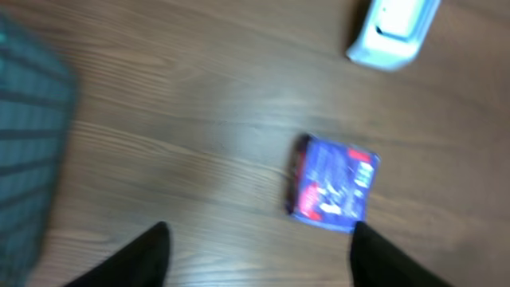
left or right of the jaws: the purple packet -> Relative to my fingers, the purple packet is on my right.
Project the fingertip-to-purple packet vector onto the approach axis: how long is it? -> Ignoring sideways offset, the purple packet is ahead of the fingertips along the tool axis by 10.2 inches.
